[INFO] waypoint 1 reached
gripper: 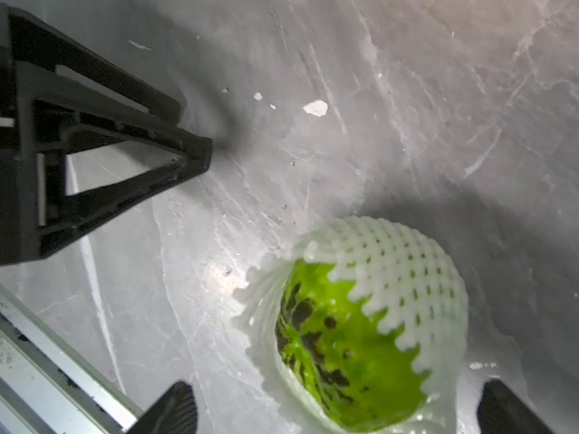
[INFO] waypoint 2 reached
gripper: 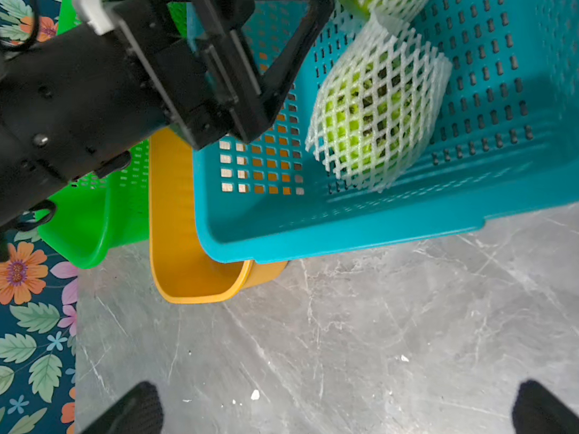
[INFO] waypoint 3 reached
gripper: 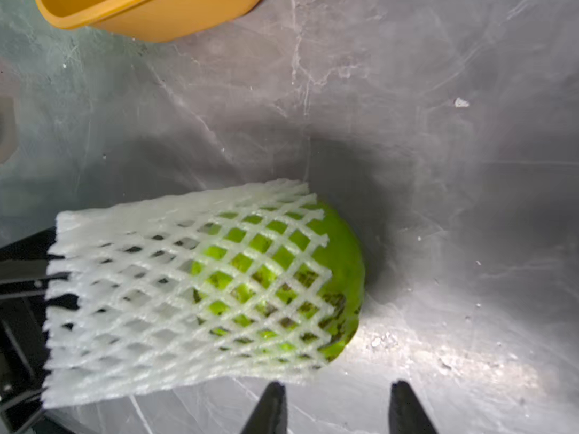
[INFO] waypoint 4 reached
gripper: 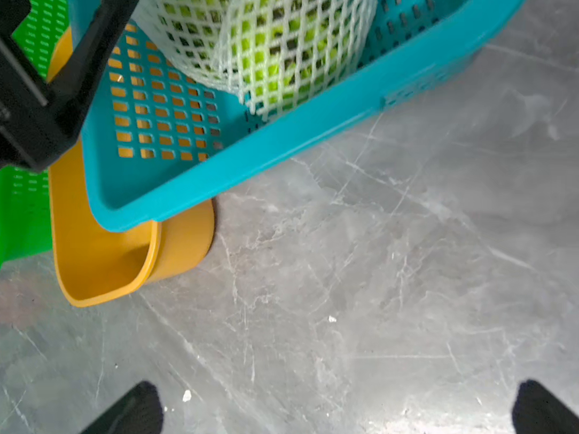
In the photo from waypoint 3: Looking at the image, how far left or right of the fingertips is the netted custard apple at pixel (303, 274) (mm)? 9 millimeters to the left, roughly.
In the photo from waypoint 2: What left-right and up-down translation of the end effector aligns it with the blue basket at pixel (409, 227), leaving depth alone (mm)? Translate 37 millimeters to the right and 3 millimeters up.
